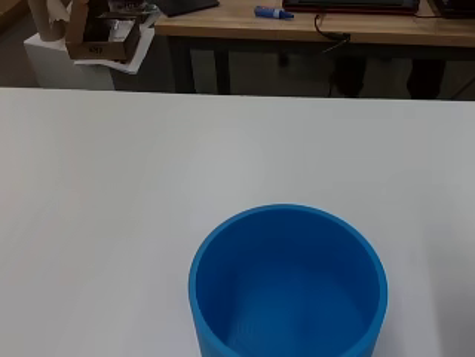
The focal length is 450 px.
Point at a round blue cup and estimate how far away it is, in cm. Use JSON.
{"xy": [287, 283], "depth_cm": 46.8}
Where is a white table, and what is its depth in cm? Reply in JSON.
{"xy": [112, 186], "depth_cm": 62.1}
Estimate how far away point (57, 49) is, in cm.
159.3
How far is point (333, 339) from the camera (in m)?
0.432
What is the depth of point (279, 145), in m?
0.665
